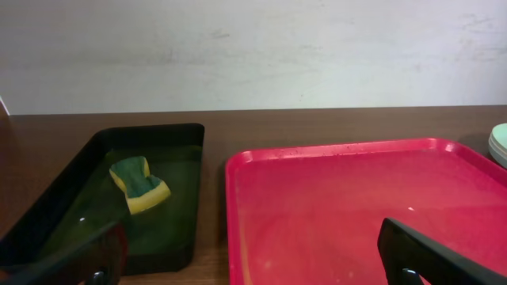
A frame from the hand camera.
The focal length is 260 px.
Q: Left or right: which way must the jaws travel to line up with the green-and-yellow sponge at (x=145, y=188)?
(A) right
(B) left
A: B
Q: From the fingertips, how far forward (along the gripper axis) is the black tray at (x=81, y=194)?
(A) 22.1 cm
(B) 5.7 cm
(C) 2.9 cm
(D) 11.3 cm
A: A
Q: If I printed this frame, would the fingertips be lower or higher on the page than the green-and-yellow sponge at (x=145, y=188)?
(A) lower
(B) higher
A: A
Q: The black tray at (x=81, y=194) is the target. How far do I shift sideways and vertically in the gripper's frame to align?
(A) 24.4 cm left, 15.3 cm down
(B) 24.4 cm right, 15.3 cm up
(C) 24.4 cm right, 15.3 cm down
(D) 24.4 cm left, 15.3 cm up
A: A
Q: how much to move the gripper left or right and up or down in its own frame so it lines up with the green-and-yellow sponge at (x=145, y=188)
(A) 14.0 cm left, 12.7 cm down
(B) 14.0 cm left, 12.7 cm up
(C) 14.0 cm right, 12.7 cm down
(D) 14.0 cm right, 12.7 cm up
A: A
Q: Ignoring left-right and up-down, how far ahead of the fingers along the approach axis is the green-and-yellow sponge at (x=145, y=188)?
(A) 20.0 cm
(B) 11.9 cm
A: A
